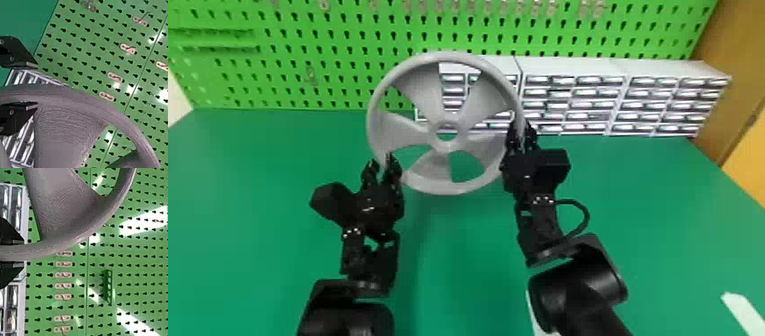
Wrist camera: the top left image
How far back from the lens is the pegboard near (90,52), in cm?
About 70.4 centimetres

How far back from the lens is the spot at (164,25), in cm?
About 70.5 centimetres

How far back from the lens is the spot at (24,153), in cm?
About 56.3 centimetres

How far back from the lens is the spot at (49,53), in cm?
About 70.2 centimetres

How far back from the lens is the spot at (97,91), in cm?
About 73.5 centimetres

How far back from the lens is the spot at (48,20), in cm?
About 68.5 centimetres

